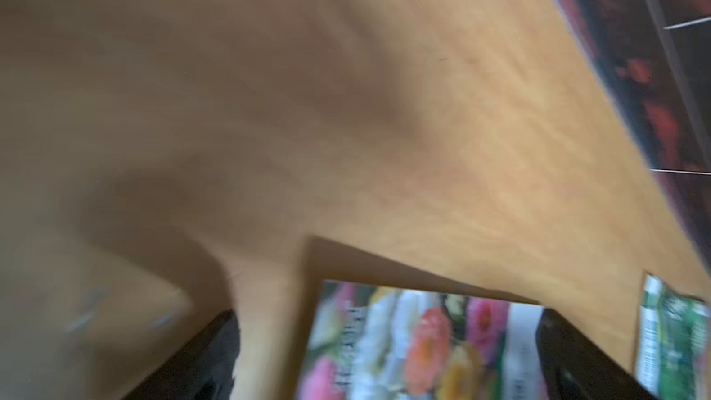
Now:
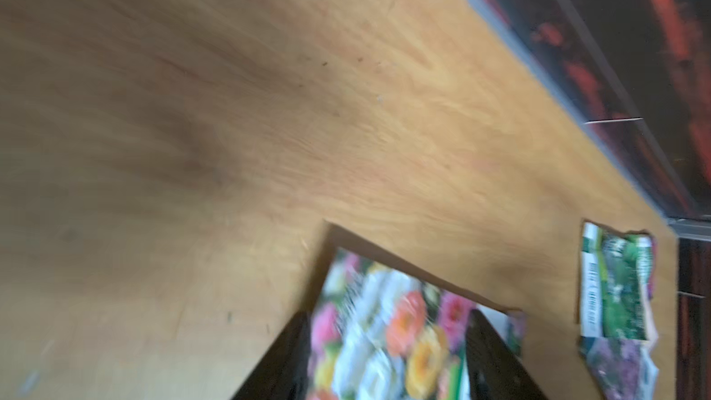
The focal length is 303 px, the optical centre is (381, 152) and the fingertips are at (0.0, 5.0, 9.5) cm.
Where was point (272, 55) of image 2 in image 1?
[401, 42]
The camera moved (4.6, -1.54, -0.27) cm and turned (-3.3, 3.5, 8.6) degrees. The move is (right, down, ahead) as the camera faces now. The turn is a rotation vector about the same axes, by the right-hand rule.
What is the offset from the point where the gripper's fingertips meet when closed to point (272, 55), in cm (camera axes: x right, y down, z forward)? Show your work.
In image 1: (401, 42)
Lens distortion: small
Corrected for the turn = (401, 42) rotated by (3.3, -3.5, -8.6) degrees = (364, 22)
Shift in x = 364 - 272 = 92 px
Pixels from centre = 364 - 381 = -17 px
Depth = (focal length * move right - pixels from centre * move ahead) / shift = (303 * 4.6 - (-17) * (-0.27)) / 92 = (1393.8 - 4.59) / 92 = 1389.21 / 92 = 15.1 cm
Right of the camera: about -5.5 cm
Down from the camera: about -4.5 cm
From the fingertips = (right, down, depth) - fingertips = (-5.5, -4.5, 15.1) - (0.0, 5.0, 9.5) = (-5.5, -9.5, 5.6) cm
Would closing now pinch that exact spot? no
